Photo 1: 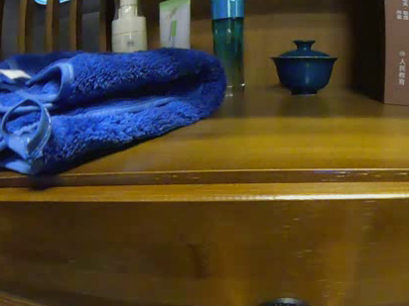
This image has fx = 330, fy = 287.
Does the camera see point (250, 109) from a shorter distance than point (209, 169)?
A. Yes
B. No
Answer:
B.
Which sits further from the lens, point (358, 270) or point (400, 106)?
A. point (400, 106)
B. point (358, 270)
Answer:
A.
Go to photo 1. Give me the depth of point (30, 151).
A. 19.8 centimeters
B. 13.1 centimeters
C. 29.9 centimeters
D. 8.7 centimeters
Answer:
B.
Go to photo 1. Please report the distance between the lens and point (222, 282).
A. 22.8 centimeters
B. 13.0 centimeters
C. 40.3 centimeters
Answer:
B.
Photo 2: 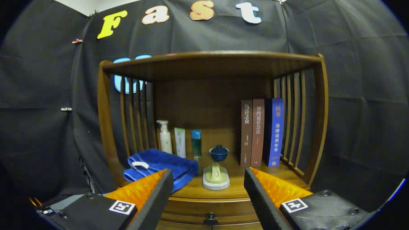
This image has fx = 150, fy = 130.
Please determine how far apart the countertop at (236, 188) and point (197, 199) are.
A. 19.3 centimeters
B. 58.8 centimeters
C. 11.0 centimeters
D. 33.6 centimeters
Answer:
C.
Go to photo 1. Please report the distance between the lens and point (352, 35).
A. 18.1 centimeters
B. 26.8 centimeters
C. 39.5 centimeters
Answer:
C.
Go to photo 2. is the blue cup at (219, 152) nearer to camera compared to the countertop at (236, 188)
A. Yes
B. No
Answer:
B.
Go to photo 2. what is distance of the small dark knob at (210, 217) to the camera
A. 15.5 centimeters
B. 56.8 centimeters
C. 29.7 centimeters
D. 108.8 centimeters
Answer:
C.
